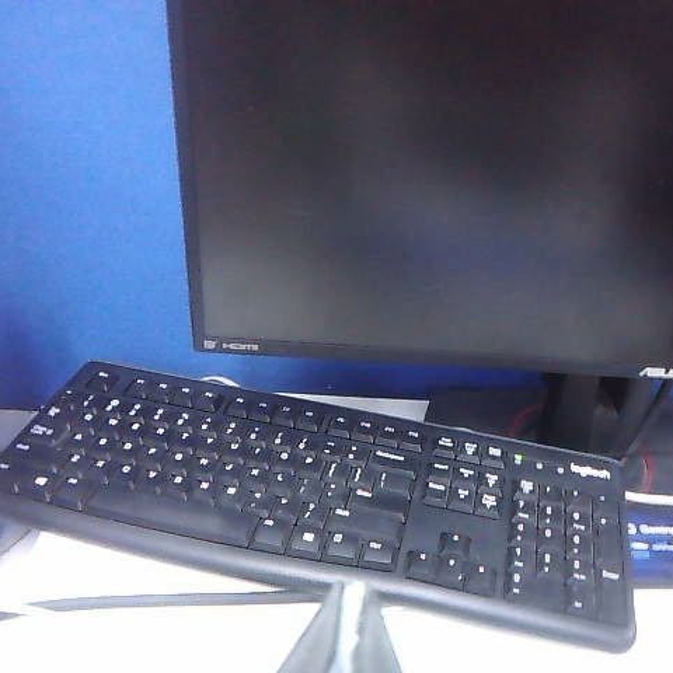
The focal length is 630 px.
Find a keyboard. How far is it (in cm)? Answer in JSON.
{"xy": [276, 490], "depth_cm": 44.6}
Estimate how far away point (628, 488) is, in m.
0.531
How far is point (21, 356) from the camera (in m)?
0.556
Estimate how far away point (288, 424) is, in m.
0.497
